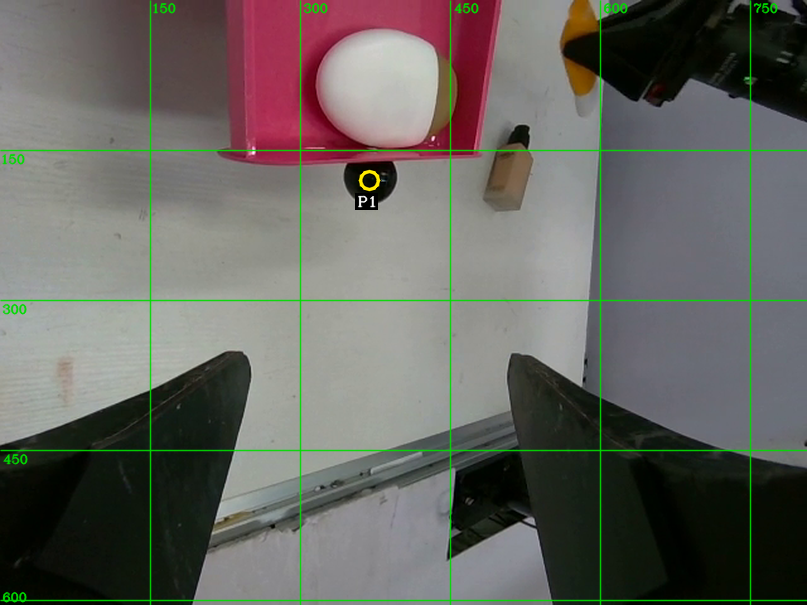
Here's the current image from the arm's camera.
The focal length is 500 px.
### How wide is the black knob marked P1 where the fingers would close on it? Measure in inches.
1.2 inches

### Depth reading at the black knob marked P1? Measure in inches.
10.9 inches

